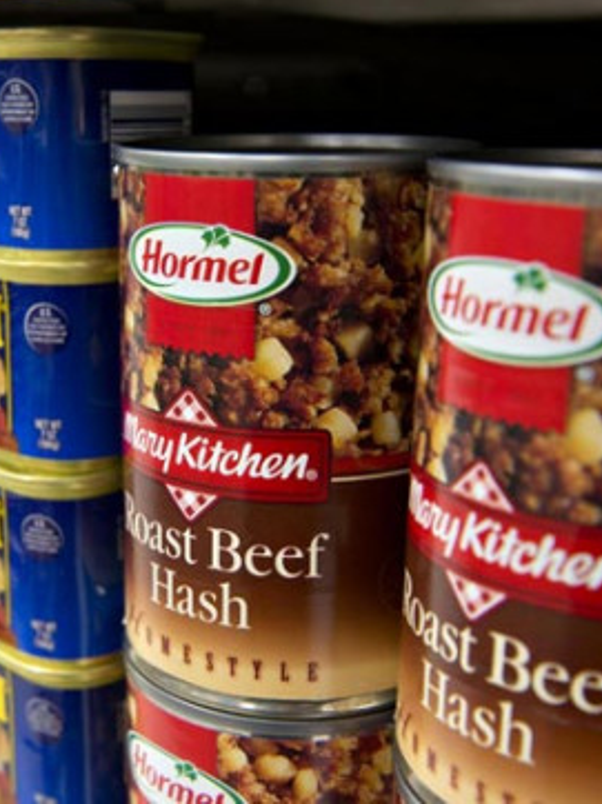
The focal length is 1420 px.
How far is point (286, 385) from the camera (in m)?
0.259
